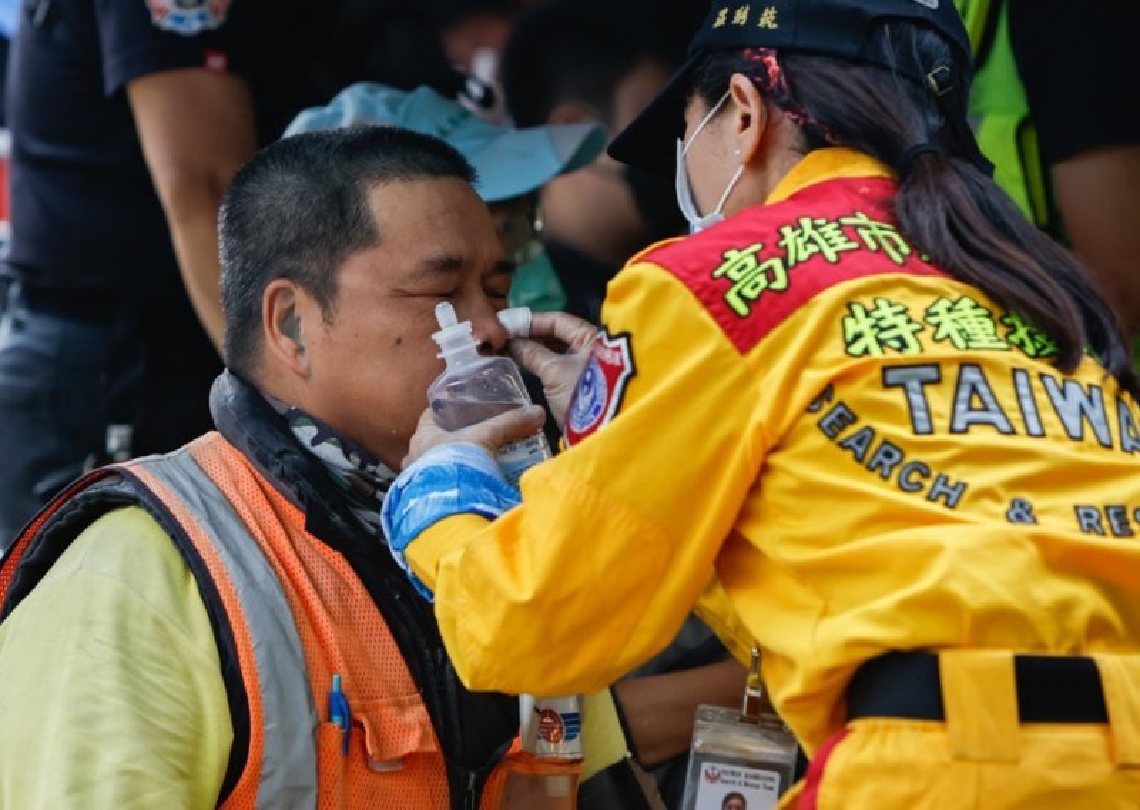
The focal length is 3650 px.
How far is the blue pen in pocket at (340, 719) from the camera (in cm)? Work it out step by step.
Edges: (335, 674), (345, 755)
Real span ≈ 11.1 cm
Span in pixels = √((345 − 335)² + (755 − 674)²) = 82 px
Depth = focal length × real span ÷ span in pixels = 3650 × 11.1 ÷ 82 = 494.1 cm
